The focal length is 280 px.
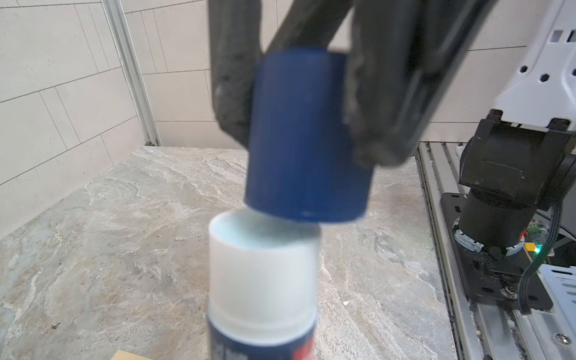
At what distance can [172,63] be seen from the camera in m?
0.725

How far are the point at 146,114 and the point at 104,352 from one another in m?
0.674

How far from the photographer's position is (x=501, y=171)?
1.039ft

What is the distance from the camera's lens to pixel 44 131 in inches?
21.19

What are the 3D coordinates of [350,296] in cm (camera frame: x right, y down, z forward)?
(7.1, 13.0, 32.6)

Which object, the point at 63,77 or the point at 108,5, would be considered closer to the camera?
the point at 63,77

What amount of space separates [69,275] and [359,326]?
40.6cm

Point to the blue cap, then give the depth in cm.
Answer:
(305, 135), 4.5 cm

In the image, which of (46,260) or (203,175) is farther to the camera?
(203,175)

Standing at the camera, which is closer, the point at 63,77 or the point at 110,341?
the point at 110,341

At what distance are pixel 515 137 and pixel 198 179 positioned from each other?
1.641 feet

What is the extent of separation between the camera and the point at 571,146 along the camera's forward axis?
29.4 centimetres

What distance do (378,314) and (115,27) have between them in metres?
0.829

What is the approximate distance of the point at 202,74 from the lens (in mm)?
723

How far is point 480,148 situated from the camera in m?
0.326

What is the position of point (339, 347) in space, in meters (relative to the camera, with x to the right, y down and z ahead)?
(0.050, 0.159, 0.273)

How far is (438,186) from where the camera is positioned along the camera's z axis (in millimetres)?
523

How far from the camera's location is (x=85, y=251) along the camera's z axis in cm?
39.8

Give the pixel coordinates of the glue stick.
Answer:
[259,337]
